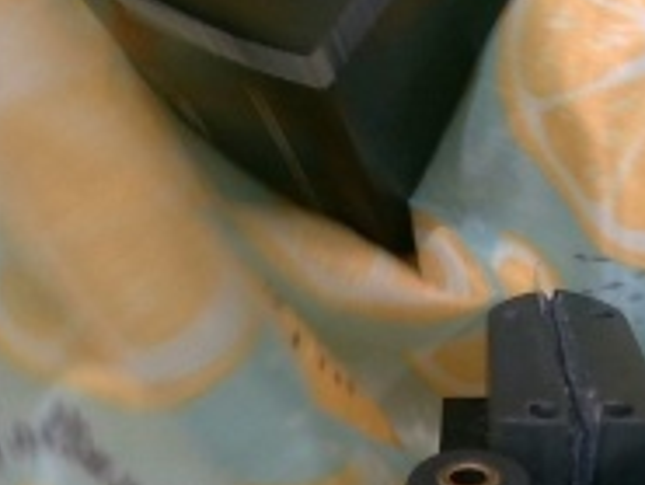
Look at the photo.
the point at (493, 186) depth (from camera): 104 millimetres
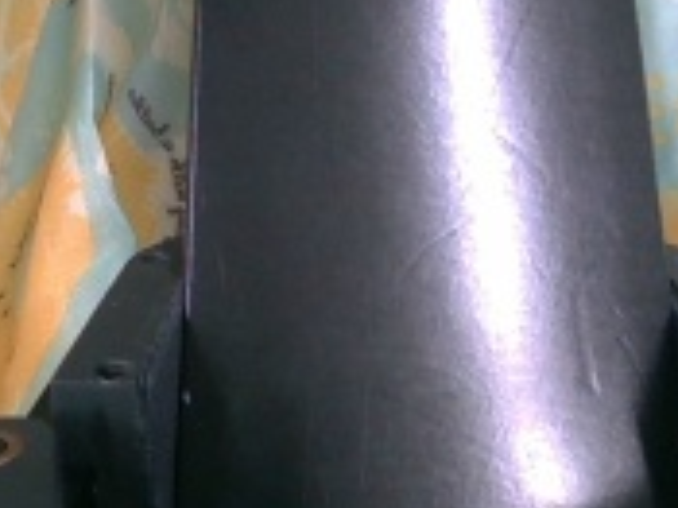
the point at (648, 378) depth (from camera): 90 millimetres
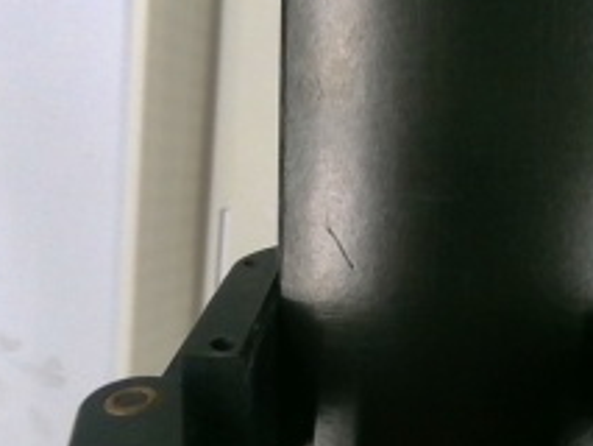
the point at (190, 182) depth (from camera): 215 millimetres
